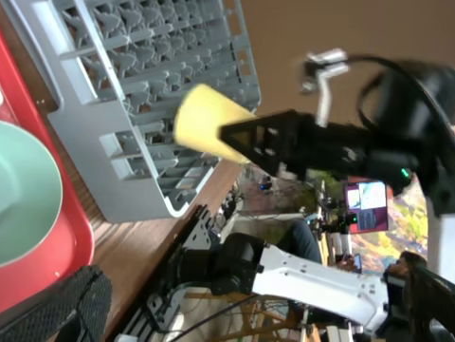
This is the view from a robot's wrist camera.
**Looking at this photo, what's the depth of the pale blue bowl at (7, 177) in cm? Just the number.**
28.3

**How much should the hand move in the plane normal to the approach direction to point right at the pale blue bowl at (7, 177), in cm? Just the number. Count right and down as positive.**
(-23.3, 5.7)

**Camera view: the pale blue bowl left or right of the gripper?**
left

